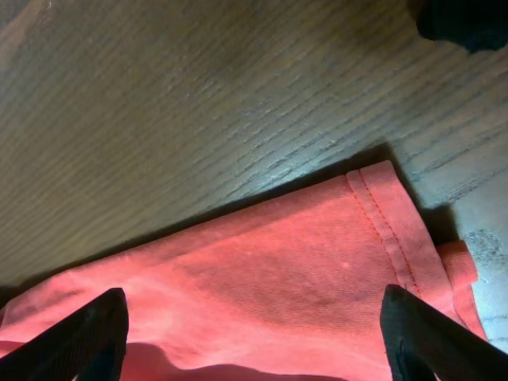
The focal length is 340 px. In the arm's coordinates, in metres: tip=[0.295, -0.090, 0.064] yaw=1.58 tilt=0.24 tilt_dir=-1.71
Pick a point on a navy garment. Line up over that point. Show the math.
Navy garment: at (479, 24)
Spot straight below the gripper: (288, 207)
Error right in the image ≈ 0.054 m
Error up in the image ≈ 0.076 m
Image right, in the arm's axes = (cos(yaw), sin(yaw)) = (cos(1.58), sin(1.58)) = (-0.009, 1.000)
Image up, in the arm's axes = (-sin(yaw), cos(yaw)) = (-1.000, -0.009)
Move = error right × image right + error up × image up = 0.054 × (-0.009, 1.000) + 0.076 × (-1.000, -0.009) = (-0.076, 0.053) m
New position = tip + move = (0.295, -0.090) + (-0.076, 0.053) = (0.219, -0.037) m
Distance to move = √((-0.076)² + 0.053²) = 0.093 m
Lined up before the move (within 0.02 m)? 0.093 ≥ 0.02, so no
